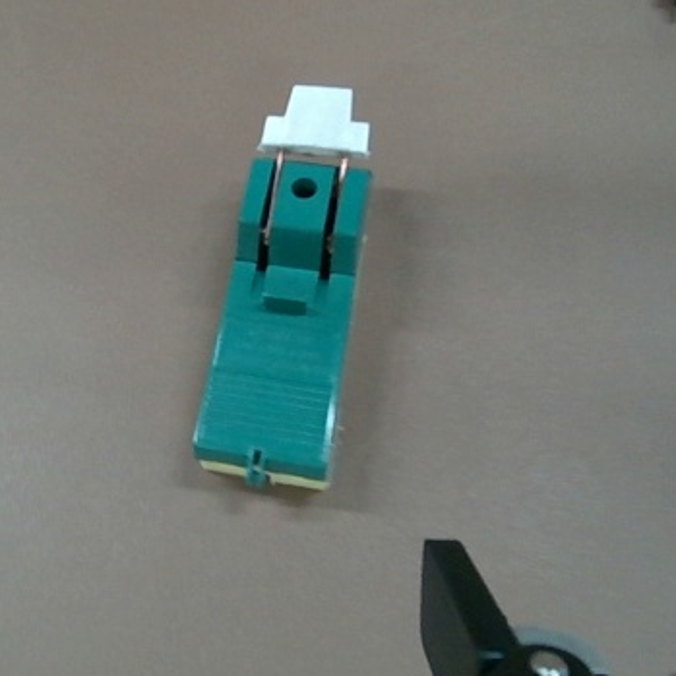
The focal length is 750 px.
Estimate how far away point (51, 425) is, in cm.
27.6
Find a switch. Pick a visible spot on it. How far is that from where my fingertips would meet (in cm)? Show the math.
Where the fingertips would meet: at (203, 582), depth ≈ 16.4 cm
Switch: at (281, 328), depth ≈ 25.4 cm
Ahead = object depth − fingertip depth = 25.4 − 16.4 = 9.0 cm
Right of the fingertips ≈ 2.1 cm
Down from the fingertips ≈ -5.2 cm
Straight-line distance = √(ahead² + right² + down²) = √(9.0² + 2.1² + (-5.2)²) = 10.6 cm
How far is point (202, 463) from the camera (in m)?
0.256
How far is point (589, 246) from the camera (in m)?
0.296
